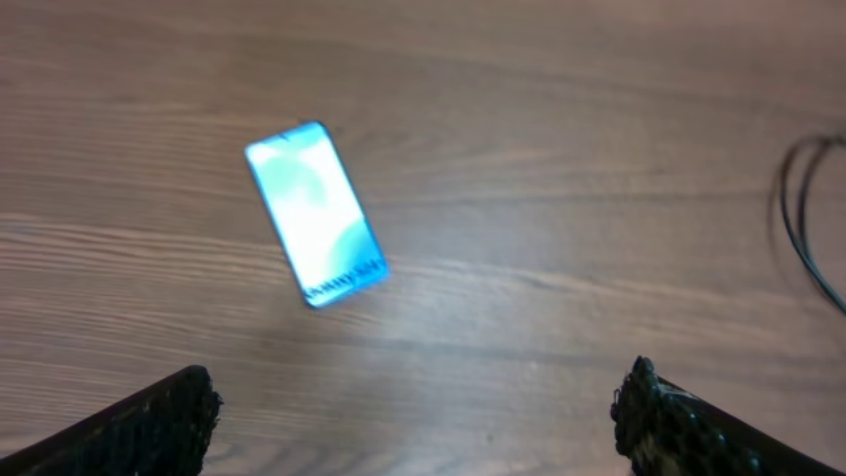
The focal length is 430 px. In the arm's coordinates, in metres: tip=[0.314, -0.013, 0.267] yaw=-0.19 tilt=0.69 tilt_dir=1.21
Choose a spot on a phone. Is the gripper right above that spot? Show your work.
Phone: at (339, 263)
Going straight down, the gripper lands at: (375, 350)
Gap right in the image ≈ -0.033 m
Gap up in the image ≈ 0.072 m
Image right, in the arm's axes = (cos(yaw), sin(yaw)) = (cos(-0.19), sin(-0.19)) = (0.982, -0.189)
Image up, in the arm's axes = (-sin(yaw), cos(yaw)) = (0.189, 0.982)
Move = gap right × image right + gap up × image up = -0.033 × (0.982, -0.189) + 0.072 × (0.189, 0.982) = (-0.019, 0.077) m
Goal = tip + move = (0.314, -0.013) + (-0.019, 0.077) = (0.295, 0.064) m
Length of the move = √((-0.019)² + 0.077²) = 0.079 m
Lined up (within 0.02 m)? 0.079 ≥ 0.02, so no
